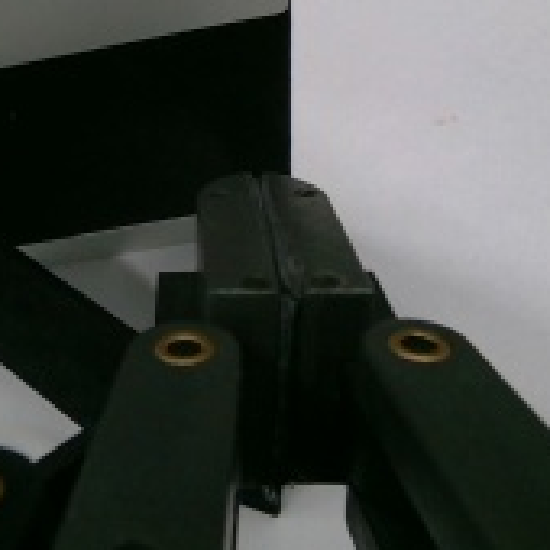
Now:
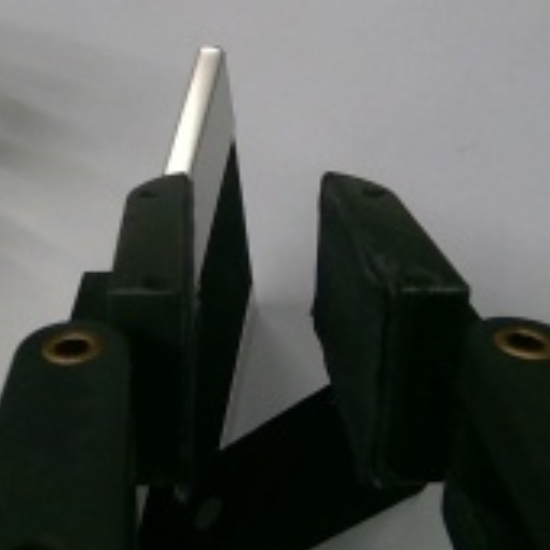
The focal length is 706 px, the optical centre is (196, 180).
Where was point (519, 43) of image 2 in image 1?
[531, 23]
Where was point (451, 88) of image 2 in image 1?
[442, 52]
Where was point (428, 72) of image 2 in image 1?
[422, 29]
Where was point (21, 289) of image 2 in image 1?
out of view
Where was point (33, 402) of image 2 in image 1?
on the gripper
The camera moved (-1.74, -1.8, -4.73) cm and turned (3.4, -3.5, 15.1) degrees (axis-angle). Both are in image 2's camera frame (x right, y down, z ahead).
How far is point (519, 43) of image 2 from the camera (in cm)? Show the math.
Same point in image 1: (531, 23)
Lens distortion: small
Without the rotation = (531, 23) rotated by (-3.4, 3.5, -15.1) degrees = (531, -26)
Disparity in y = -26 - 43 = -69 px
Pixels from centre = -26 - 180 = -206 px
Depth = (focal length · move down - pixels from centre · move ahead) / disparity = (706 · (-1.8) - (-206) · (-4.73)) / (-69) = (-1270.8 - 974.38) / (-69) = -2245.18 / (-69) = 32.5 cm
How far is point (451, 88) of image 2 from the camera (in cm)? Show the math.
Same point in image 1: (442, 52)
Lens distortion: small
Without the rotation = (442, 52) rotated by (-3.4, 3.5, -15.1) degrees = (451, 26)
Disparity in y = 26 - 88 = -62 px
Pixels from centre = 26 - 180 = -154 px
Depth = (focal length · move down - pixels from centre · move ahead) / disparity = (706 · (-1.8) - (-154) · (-4.73)) / (-62) = (-1270.8 - 728.42) / (-62) = -1999.22 / (-62) = 32.2 cm
